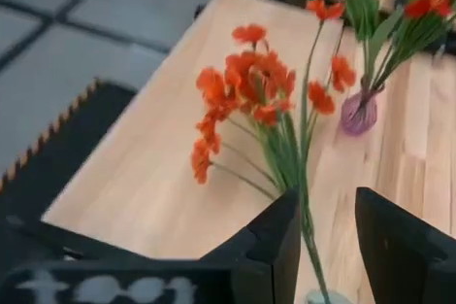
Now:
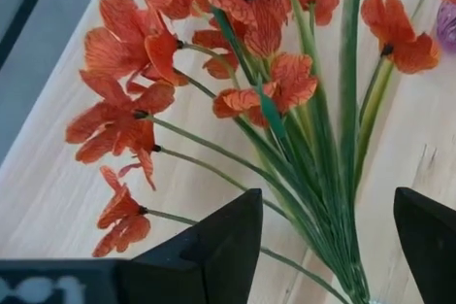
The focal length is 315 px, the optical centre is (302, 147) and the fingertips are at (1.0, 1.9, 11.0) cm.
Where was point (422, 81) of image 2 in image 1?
[335, 152]
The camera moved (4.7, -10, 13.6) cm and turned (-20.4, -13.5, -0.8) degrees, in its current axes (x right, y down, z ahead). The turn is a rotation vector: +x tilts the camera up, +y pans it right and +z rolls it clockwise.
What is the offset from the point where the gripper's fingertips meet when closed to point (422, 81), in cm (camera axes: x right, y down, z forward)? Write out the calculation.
Same point in image 1: (335, 152)
Lens distortion: small
With the camera's turn undone = (335, 152) rotated by (20.4, 13.5, 0.8) degrees = (420, 33)
Shift in y = 33 - 81 = -48 px
Pixels from centre = 33 - 147 = -114 px
Depth = (focal length × move down - pixels from centre × move ahead) / shift = (315 × (-10) - (-114) × 13.6) / (-48) = (-3150 - (-1550.4)) / (-48) = -1599.6 / (-48) = 33.3 cm
Right of the camera = (x - centre x) × depth / focal length = (422 - 302) × 33.3 / 315 = 12.7 cm
Down from the camera = (y - centre y) × depth / focal length = (81 - 147) × 33.3 / 315 = -7.0 cm
From the fingertips = (right, down, depth) - fingertips = (12.7, -7.0, 33.3) - (1.0, 1.9, 11.0) = (11.7, -8.9, 22.3) cm
Between the fingers? no
